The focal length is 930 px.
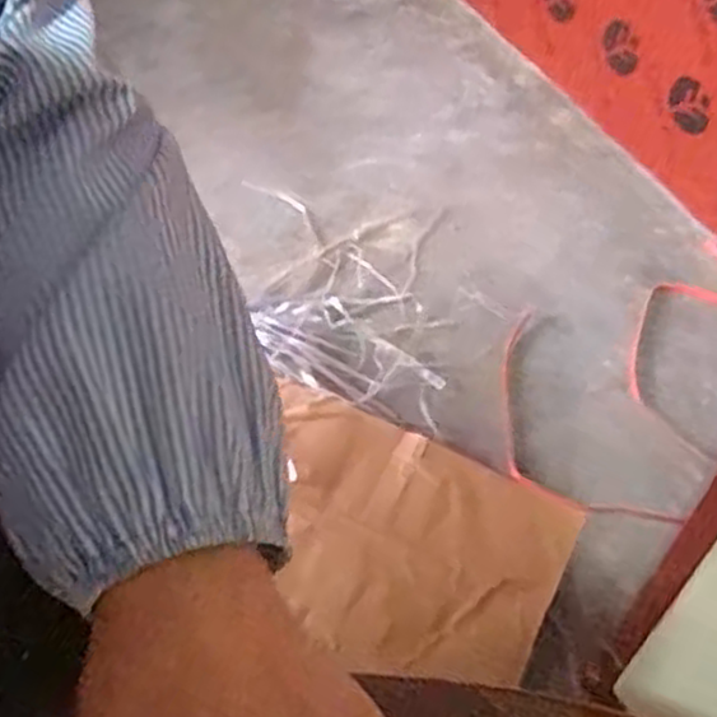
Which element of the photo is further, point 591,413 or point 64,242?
point 591,413

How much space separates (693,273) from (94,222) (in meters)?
0.945

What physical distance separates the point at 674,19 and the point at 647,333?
0.378 meters

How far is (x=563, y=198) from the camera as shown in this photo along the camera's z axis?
3.899 ft

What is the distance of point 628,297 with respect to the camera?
1120mm

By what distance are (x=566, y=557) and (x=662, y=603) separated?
35.6 cm

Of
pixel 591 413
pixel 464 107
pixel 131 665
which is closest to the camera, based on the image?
pixel 131 665

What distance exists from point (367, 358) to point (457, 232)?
0.816 ft

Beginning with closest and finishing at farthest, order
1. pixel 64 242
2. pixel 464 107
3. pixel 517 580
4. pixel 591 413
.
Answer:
pixel 64 242, pixel 517 580, pixel 591 413, pixel 464 107

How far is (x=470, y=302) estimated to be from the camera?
3.590 ft

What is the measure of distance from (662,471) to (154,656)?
2.531 ft

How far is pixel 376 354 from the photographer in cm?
102.8

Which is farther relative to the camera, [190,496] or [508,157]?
[508,157]

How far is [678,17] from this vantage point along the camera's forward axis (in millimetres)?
1096

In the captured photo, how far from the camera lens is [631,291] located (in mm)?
1126

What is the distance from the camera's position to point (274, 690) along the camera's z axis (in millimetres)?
278

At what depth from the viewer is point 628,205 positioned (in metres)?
1.183

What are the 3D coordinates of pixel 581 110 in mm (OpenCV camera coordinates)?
(303, -337, 1259)

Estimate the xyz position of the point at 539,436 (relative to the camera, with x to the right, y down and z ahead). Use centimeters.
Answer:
(19.3, 8.3, 98.6)

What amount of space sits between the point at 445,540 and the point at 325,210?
482 millimetres

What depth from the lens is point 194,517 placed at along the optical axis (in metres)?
0.292

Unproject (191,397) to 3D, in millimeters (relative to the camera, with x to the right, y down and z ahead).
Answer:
(-56, 13, 313)

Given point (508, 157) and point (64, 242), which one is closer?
point (64, 242)
